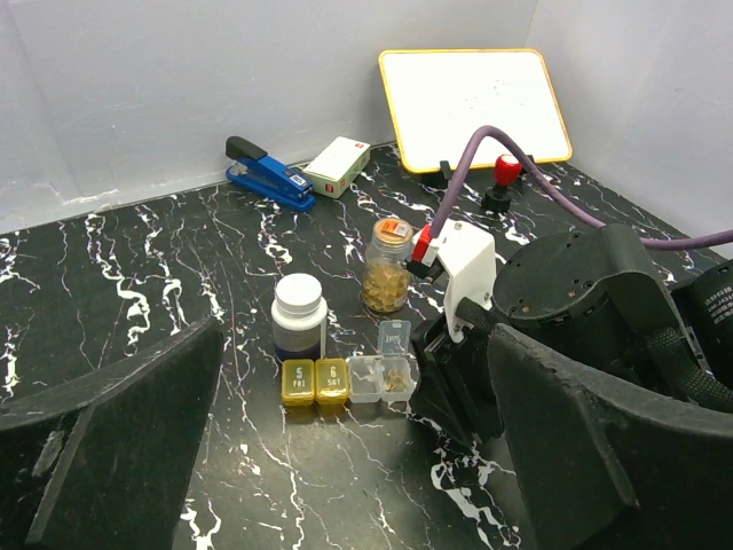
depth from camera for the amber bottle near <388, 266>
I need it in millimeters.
Roughly 447 millimeters from the viewpoint.
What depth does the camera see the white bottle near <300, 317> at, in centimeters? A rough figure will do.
Roughly 38 centimeters.
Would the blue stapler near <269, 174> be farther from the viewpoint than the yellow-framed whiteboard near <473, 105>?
no
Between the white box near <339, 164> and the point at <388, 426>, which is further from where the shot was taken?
Farther: the white box near <339, 164>
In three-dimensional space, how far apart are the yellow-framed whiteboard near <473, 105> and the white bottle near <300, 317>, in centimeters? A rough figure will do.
Best guess: 50 centimeters.
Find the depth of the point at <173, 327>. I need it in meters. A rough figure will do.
Maybe 0.46 meters.
